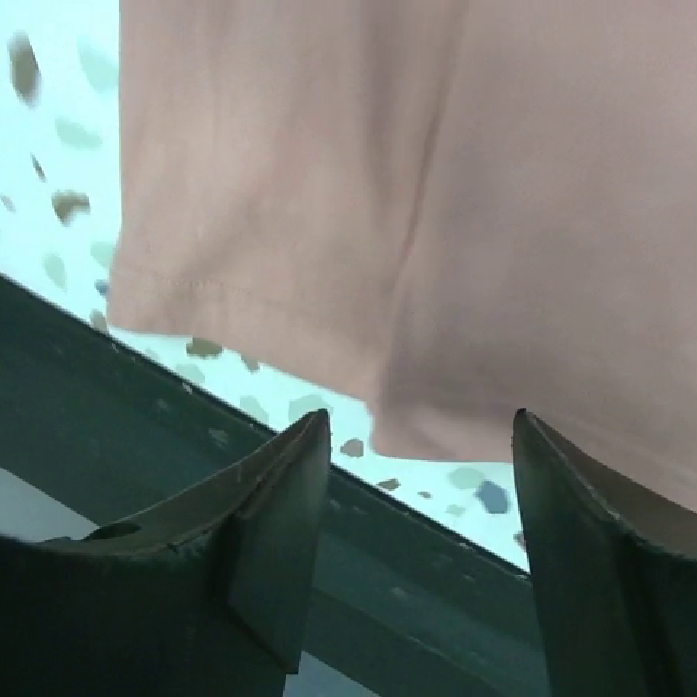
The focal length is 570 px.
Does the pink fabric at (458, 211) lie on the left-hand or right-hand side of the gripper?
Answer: right
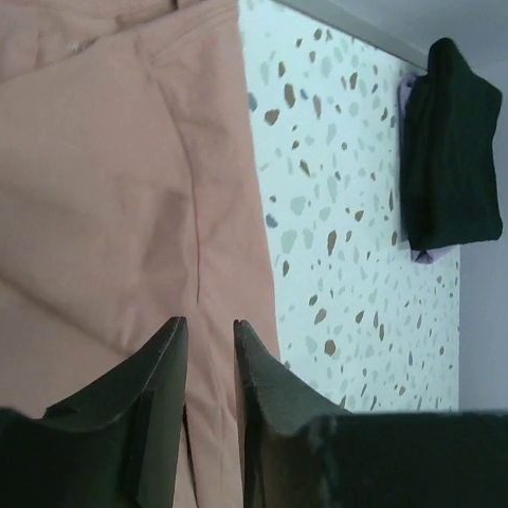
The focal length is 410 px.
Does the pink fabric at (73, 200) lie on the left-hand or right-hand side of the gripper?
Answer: left
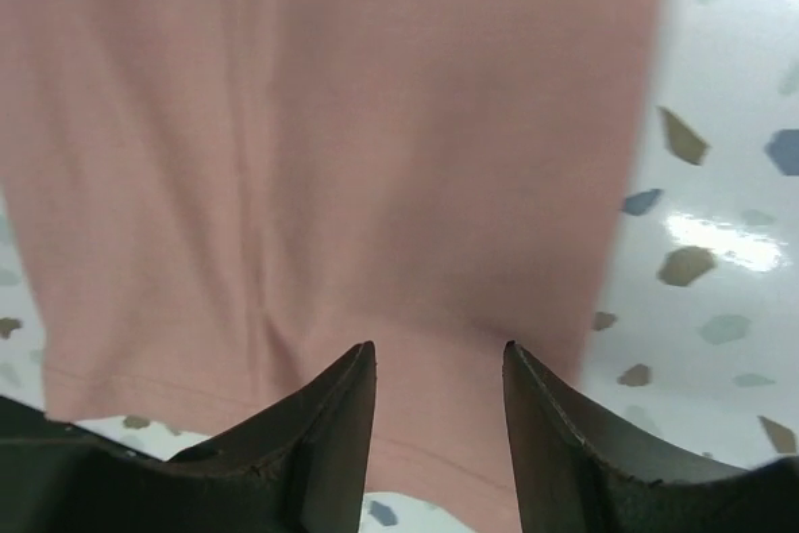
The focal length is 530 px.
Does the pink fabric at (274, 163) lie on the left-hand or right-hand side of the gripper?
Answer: left
